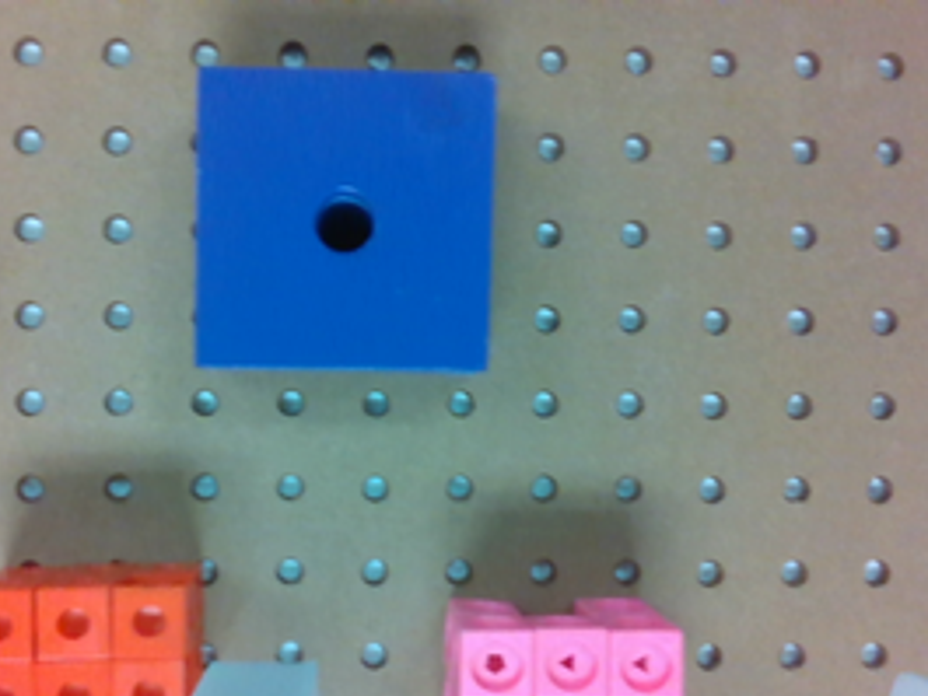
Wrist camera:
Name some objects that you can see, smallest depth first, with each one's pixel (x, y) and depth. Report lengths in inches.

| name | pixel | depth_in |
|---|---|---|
| orange cube block | [71, 617] | 11.2 |
| orange cube block | [155, 610] | 11.2 |
| blue square block | [344, 222] | 11.9 |
| pink cube block | [460, 610] | 12.1 |
| pink cube block | [597, 610] | 12.2 |

